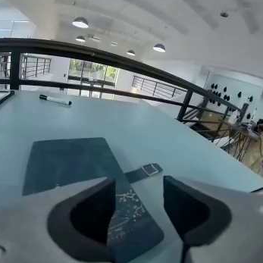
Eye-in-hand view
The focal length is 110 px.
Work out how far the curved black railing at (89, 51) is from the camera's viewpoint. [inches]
It's about 20.9 in away.
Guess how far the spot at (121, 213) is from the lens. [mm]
119 mm or so.
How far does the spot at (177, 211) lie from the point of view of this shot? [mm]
Depth: 73 mm.
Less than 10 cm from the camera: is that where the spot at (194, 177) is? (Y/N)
N.
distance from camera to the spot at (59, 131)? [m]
Depth: 0.249 m.
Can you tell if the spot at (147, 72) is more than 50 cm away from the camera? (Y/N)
Y.
